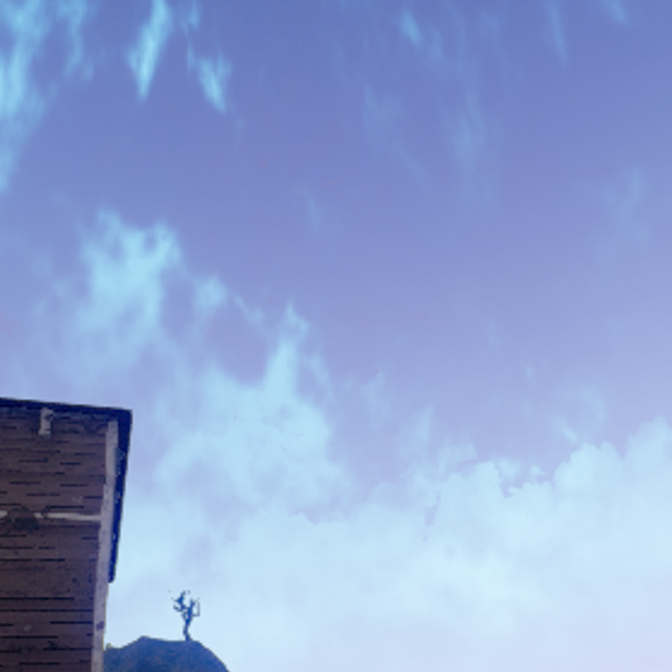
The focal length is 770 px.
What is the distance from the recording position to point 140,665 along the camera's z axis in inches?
2155

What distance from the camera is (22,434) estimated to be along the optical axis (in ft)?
48.6

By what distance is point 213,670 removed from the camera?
54395mm

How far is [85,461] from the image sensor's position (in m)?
14.8

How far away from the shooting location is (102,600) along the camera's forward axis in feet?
43.4

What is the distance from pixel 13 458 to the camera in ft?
47.5

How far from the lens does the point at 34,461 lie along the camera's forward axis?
1456 centimetres

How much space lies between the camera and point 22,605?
12.9m
